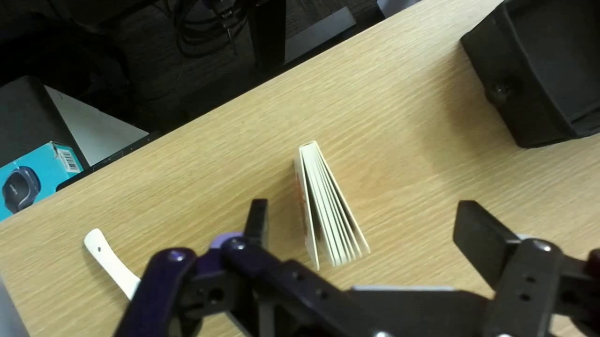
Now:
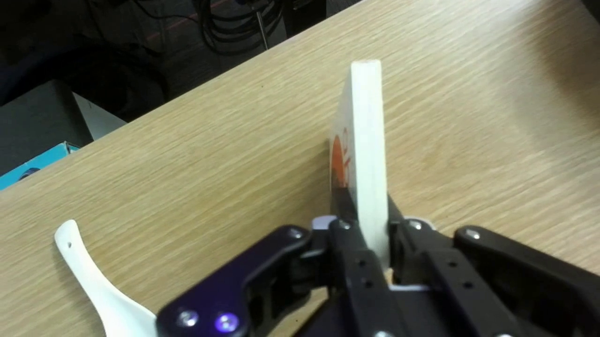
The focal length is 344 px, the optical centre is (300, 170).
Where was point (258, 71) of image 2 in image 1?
[239, 110]
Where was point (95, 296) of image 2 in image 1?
[123, 285]
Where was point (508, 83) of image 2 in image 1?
[419, 125]
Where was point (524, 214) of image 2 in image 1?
[424, 217]
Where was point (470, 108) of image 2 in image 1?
[393, 142]
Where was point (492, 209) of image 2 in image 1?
[403, 214]
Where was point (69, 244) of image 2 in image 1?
[99, 248]
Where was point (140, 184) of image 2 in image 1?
[150, 199]
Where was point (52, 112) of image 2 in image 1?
[29, 108]
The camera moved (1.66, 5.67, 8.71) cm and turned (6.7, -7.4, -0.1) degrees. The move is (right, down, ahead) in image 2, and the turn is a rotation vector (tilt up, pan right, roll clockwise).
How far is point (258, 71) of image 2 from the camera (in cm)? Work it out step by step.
Match in image 1: (239, 110)
Lens distortion: small
With the camera's turn undone = (239, 110) rotated by (-6.7, 7.4, 0.1) degrees = (285, 151)
Disparity in y = 151 - 71 = 80 px
Pixels from centre = 151 - 170 = -19 px
Depth = (focal length · move down - pixels from centre · move ahead) / disparity = (344 · 5.67 - (-19) · 8.71) / 80 = (1950.48 - (-165.49)) / 80 = 2115.97 / 80 = 26.4 cm
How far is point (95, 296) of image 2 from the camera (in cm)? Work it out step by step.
Match in image 1: (123, 285)
Lens distortion: small
With the camera's turn undone = (123, 285) rotated by (-6.7, 7.4, 0.1) degrees = (169, 323)
Disparity in x = 169 - 95 = 74 px
Pixels from centre = 169 - 300 = -131 px
Depth = (focal length · move right - pixels from centre · move ahead) / disparity = (344 · 1.66 - (-131) · 8.71) / 74 = (571.04 - (-1141.01)) / 74 = 1712.05 / 74 = 23.1 cm
